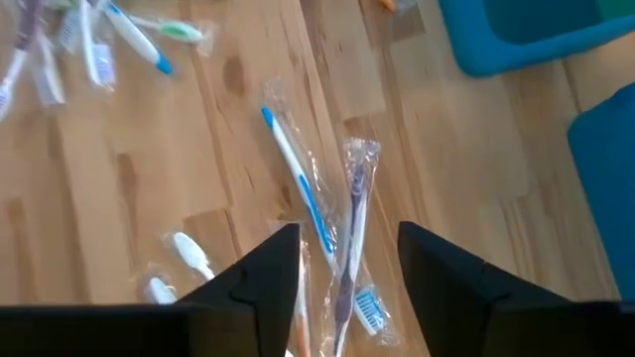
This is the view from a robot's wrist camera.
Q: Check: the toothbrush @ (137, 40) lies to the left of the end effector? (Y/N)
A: Y.
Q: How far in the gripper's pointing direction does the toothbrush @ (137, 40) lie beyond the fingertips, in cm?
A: Roughly 17.1cm.
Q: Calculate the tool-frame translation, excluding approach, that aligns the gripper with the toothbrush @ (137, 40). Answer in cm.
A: 15.5cm left; 6.9cm up.
